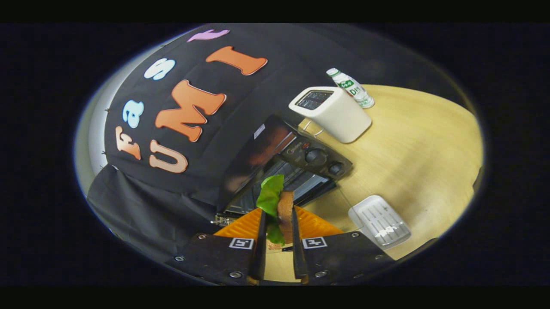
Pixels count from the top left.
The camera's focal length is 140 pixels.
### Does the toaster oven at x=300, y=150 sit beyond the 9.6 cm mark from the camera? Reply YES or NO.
YES

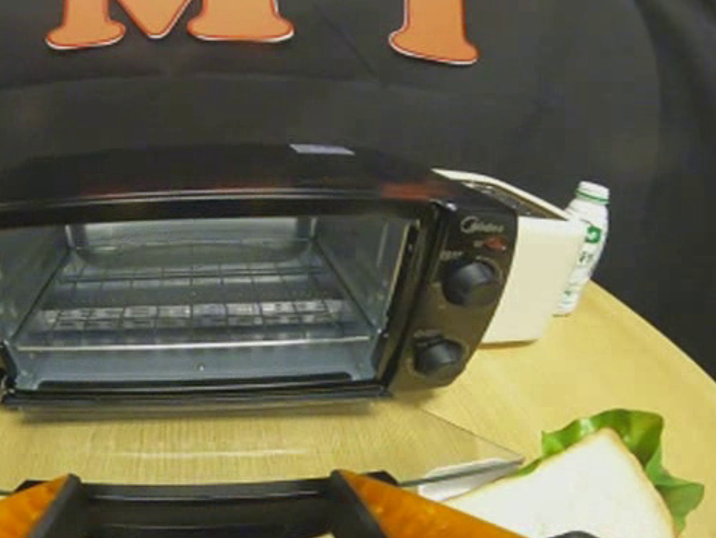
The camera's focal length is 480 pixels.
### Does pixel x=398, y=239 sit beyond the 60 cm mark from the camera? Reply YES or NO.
NO

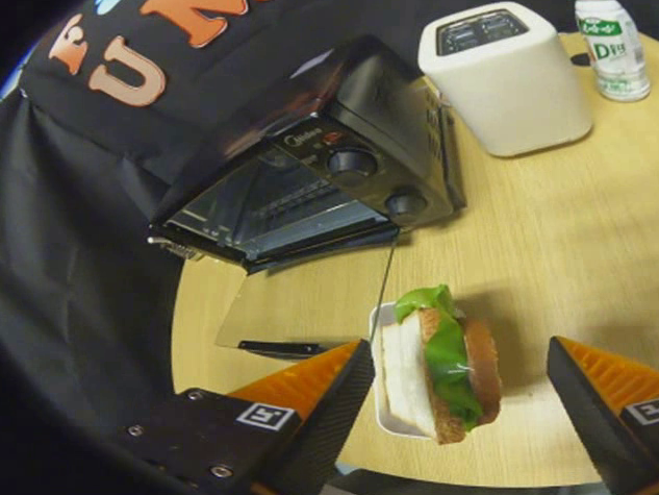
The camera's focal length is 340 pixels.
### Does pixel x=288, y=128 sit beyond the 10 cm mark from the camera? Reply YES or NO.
YES

